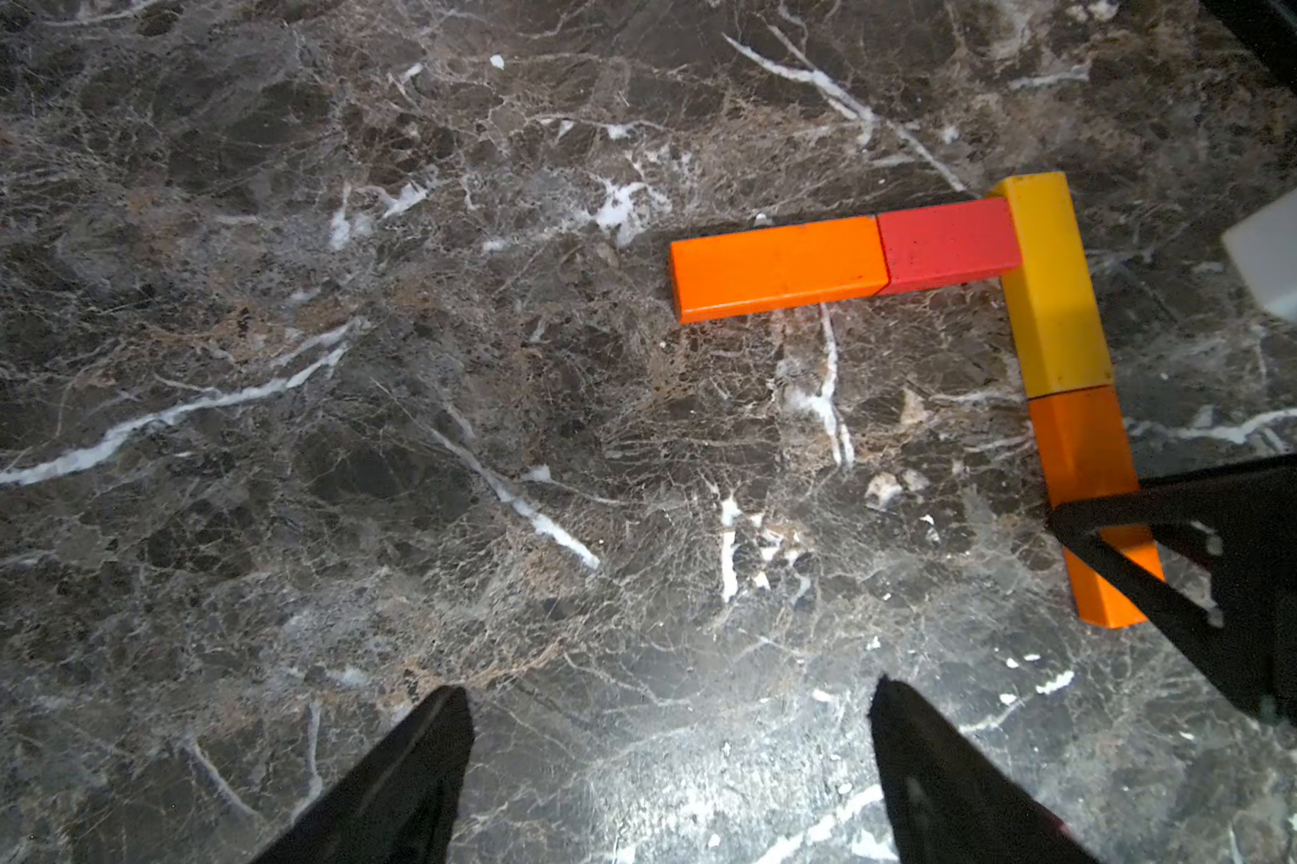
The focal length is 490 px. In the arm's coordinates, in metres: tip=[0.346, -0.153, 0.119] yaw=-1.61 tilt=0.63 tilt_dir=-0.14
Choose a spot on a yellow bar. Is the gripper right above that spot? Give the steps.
Yellow bar: pixel (1053, 312)
Going straight down, the gripper lands at: (644, 605)
Error right in the image ≈ 0.174 m
Error up in the image ≈ 0.113 m
Image right, in the arm's axes = (cos(yaw), sin(yaw)) = (cos(-1.61), sin(-1.61)) = (-0.039, -0.999)
Image up, in the arm's axes = (-sin(yaw), cos(yaw)) = (0.999, -0.039)
Move = error right × image right + error up × image up = 0.174 × (-0.039, -0.999) + 0.113 × (0.999, -0.039) = (0.106, -0.178) m
New position = tip + move = (0.346, -0.153) + (0.106, -0.178) = (0.452, -0.331) m
Length of the move = √(0.106² + (-0.178)²) = 0.207 m
Lined up (within 0.02 m)? 0.207 ≥ 0.02, so no
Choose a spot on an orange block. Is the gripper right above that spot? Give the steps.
Orange block: pixel (746, 272)
Going straight down, the gripper lands at: (644, 605)
Error right in the image ≈ 0.041 m
Error up in the image ≈ 0.125 m
Image right, in the arm's axes = (cos(yaw), sin(yaw)) = (cos(-1.61), sin(-1.61)) = (-0.039, -0.999)
Image up, in the arm's axes = (-sin(yaw), cos(yaw)) = (0.999, -0.039)
Move = error right × image right + error up × image up = 0.041 × (-0.039, -0.999) + 0.125 × (0.999, -0.039) = (0.123, -0.046) m
New position = tip + move = (0.346, -0.153) + (0.123, -0.046) = (0.469, -0.199) m
Length of the move = √(0.123² + (-0.046)²) = 0.131 m
Lined up (within 0.02 m)? 0.131 ≥ 0.02, so no
